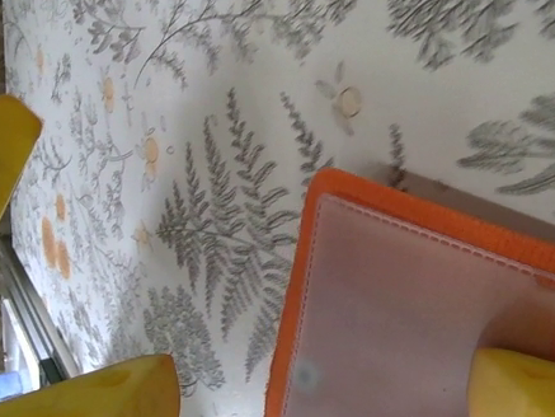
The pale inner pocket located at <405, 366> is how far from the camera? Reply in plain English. The camera's distance to the pale inner pocket located at <405, 366> comes out to 10.8 centimeters.
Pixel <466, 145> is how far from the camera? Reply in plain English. The camera's distance to pixel <466, 145> comes out to 9.9 centimeters.
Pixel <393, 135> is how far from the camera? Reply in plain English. The camera's distance to pixel <393, 135> comes out to 11.4 centimeters.
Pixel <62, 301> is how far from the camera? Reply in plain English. The camera's distance to pixel <62, 301> comes out to 38.7 centimeters.
